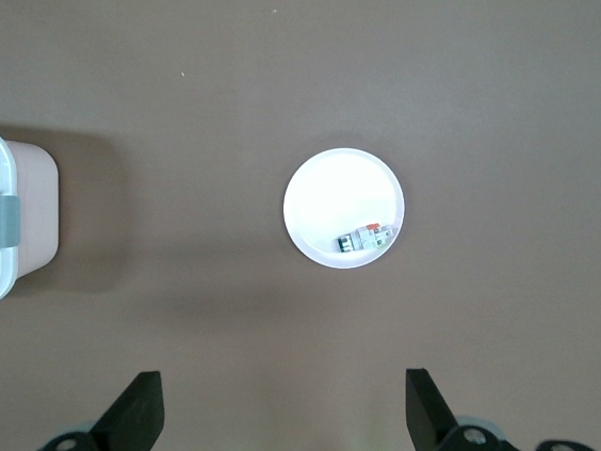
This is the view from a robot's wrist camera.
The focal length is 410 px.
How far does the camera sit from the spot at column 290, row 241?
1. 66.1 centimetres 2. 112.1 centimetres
1
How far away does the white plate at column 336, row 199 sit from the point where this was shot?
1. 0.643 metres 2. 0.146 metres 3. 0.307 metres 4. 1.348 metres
1
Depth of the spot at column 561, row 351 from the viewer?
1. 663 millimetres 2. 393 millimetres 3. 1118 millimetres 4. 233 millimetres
1
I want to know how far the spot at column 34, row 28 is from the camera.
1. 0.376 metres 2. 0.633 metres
2
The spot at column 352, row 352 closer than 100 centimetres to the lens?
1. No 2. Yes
2
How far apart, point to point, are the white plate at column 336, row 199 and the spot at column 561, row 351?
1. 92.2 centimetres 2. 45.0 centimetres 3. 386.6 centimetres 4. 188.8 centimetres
2
